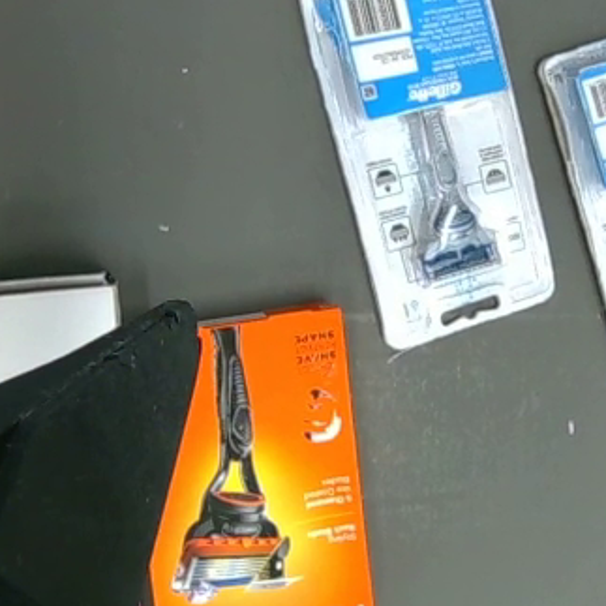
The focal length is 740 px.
> How far does the camera sit from the box at (263, 586)? Report lengths in cm.
33.9 centimetres.
> In which direction and by how much should the end effector translate sideways to align with the box at (263, 586)? Report lengths in cm.
Left 6.6 centimetres.
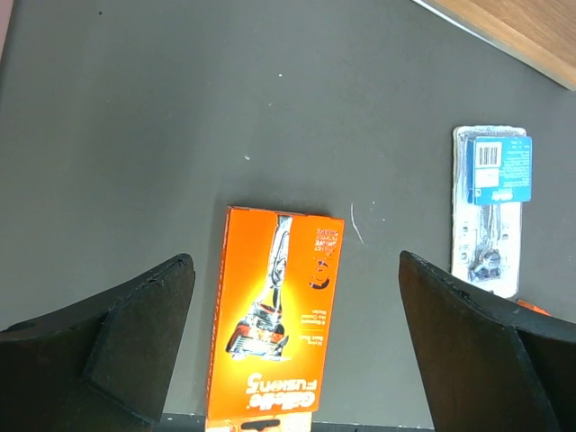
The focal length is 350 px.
> How far does the camera sit from the box at (281, 256)? Report lengths in cm.
29.0 centimetres.
> In which direction and by how much should the end effector translate sideways to align with the box at (281, 256)? Report lengths in cm.
Left 1.1 centimetres.
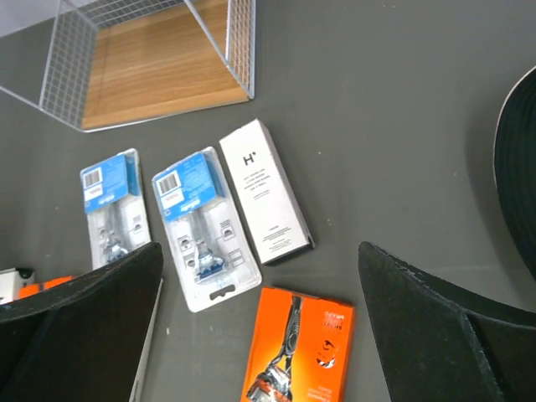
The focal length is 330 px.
> How far does the camera sit from the white box at (278, 226)? Report lengths in cm.
35.8 centimetres.
> In which direction and by how much should the end effector translate sideways to align with the white box at (278, 226)? Report lengths in cm.
Right 1.6 centimetres.
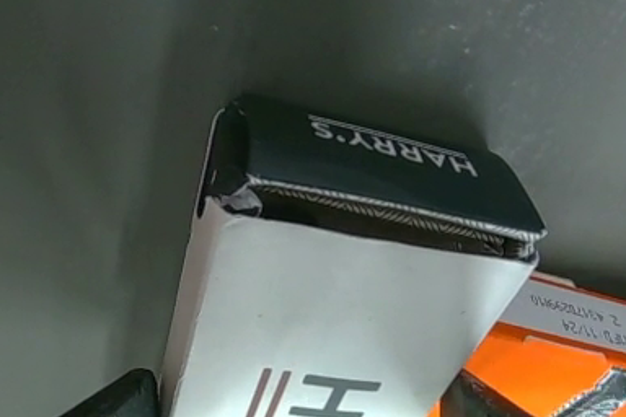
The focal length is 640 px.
> How far does the camera sit from the box at (357, 254)? Report lengths in cm.
10.4 centimetres.
> In which direction and by how much should the end effector translate sideways to align with the box at (357, 254)? Report lengths in cm.
Right 1.0 centimetres.
